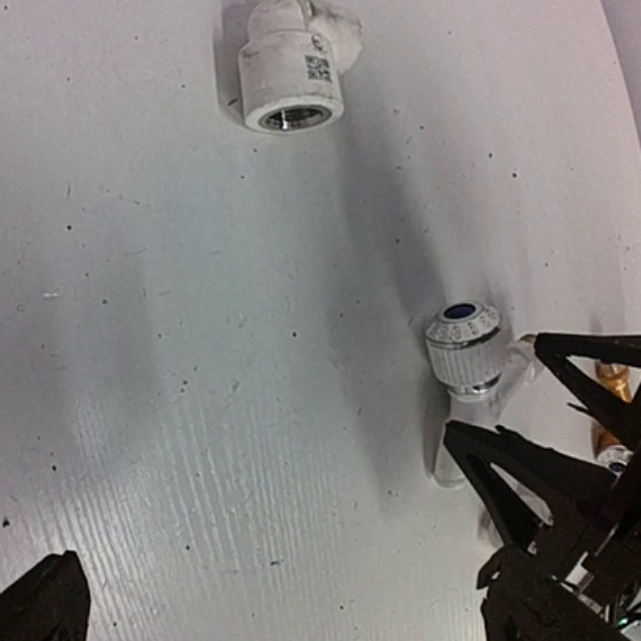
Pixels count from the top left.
Distance and direction, both horizontal and vertical, from the gripper's aim to the stubby white fitting at (x=302, y=44) in inches?
Answer: Right 0.1 inches, then up 3.9 inches.
how far in front of the tool tip is the stubby white fitting at (x=302, y=44), along the approach
Use inches.
Answer: 5.5 inches.
